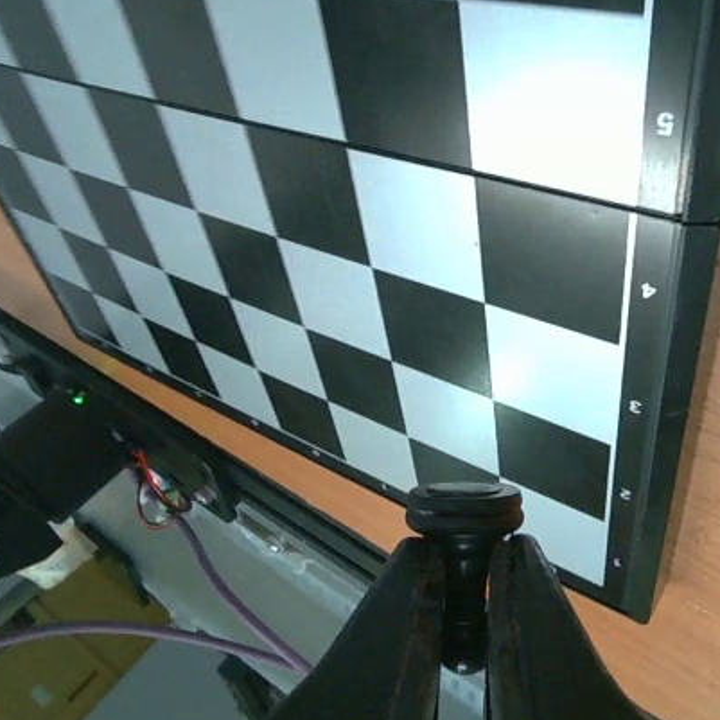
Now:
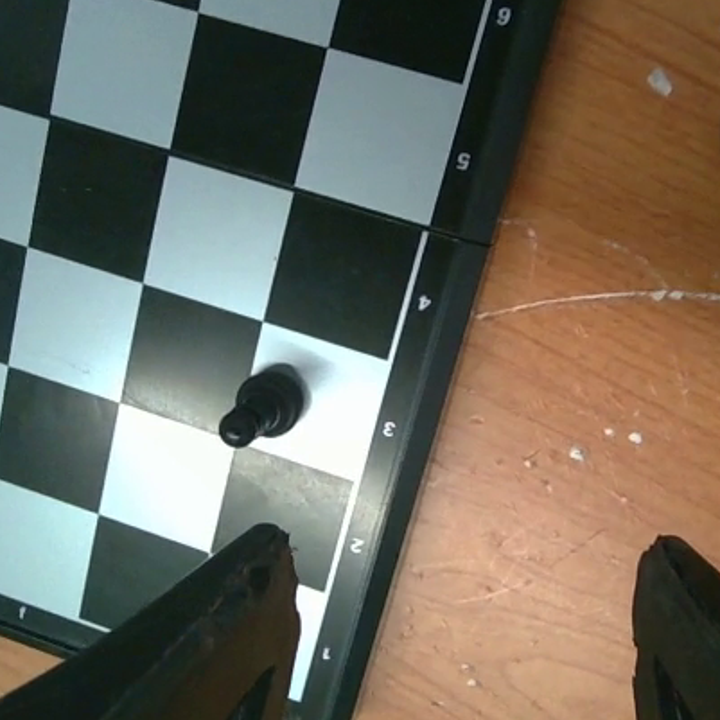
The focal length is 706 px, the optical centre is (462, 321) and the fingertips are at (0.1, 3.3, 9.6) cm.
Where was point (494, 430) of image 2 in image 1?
out of view
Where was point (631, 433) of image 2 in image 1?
out of view
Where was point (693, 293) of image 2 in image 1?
out of view
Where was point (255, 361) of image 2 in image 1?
[490, 338]
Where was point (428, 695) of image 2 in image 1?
out of view
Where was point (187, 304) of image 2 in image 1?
[413, 286]
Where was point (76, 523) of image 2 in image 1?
[395, 438]
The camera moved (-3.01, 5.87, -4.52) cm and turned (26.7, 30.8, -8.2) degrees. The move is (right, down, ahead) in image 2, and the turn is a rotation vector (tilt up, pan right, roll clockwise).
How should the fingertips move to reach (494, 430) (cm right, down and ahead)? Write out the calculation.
In image 1: out of view, so can't triangulate
Depth ≈ 18.2 cm
Right of the camera = (x - centre x) · depth / focal length = (494 - 462) · 18.2 / 706 = 0.8 cm
Down from the camera = (y - centre y) · depth / focal length = (430 - 321) · 18.2 / 706 = 2.8 cm
From the fingertips = (right, down, depth) - fingertips = (0.8, 2.8, 18.2) - (0.1, 3.3, 9.6) = (0.7, -0.5, 8.6) cm
Between the fingers? no
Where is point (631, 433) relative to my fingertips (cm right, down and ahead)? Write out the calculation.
In image 1: out of view, so can't triangulate
Depth ≈ 17.7 cm
Right of the camera = (x - centre x) · depth / focal length = (631 - 462) · 17.7 / 706 = 4.2 cm
Down from the camera = (y - centre y) · depth / focal length = (433 - 321) · 17.7 / 706 = 2.8 cm
From the fingertips = (right, down, depth) - fingertips = (4.2, 2.8, 17.7) - (0.1, 3.3, 9.6) = (4.1, -0.5, 8.1) cm
Between the fingers? no
